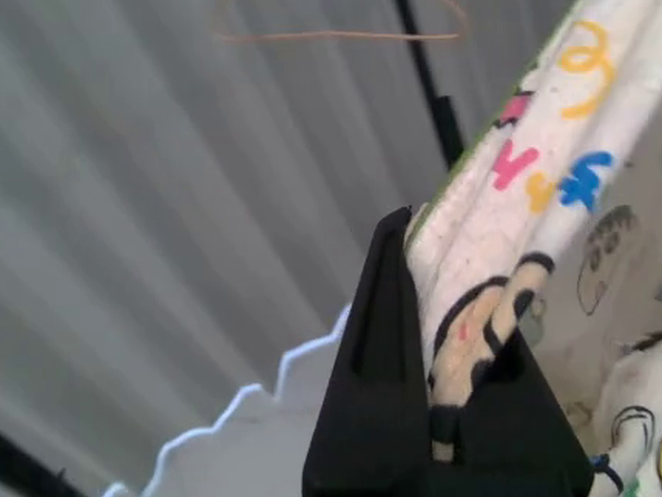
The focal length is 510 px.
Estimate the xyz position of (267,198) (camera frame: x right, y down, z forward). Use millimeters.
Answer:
(-158, -127, 1294)

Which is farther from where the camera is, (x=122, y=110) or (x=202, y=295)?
(x=202, y=295)

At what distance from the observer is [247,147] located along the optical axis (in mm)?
1225

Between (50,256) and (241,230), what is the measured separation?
41.6 centimetres

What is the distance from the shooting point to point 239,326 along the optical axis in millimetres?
1385

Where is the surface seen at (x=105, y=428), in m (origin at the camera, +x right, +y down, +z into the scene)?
(-0.567, 0.456, 1.322)

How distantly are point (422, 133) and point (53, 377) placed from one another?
1.12m

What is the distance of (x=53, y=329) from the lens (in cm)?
118.0

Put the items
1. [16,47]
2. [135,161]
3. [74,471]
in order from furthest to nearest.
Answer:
1. [74,471]
2. [135,161]
3. [16,47]

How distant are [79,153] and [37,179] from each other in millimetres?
94

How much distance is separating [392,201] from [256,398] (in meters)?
0.69

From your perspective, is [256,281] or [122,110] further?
[256,281]

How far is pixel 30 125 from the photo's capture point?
1.02m

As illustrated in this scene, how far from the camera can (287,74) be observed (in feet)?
3.90

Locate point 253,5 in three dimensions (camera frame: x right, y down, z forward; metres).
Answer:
(-0.168, -0.534, 1.107)

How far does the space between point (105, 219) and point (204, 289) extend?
11.36 inches

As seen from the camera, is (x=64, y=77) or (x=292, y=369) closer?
(x=64, y=77)

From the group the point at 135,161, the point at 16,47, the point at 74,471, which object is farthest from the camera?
the point at 74,471

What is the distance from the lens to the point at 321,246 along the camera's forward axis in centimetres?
142.4

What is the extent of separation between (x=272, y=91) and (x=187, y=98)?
0.633ft

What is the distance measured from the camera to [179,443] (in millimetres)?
1459

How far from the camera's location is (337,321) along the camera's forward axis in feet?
5.09

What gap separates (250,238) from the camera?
131.0 centimetres
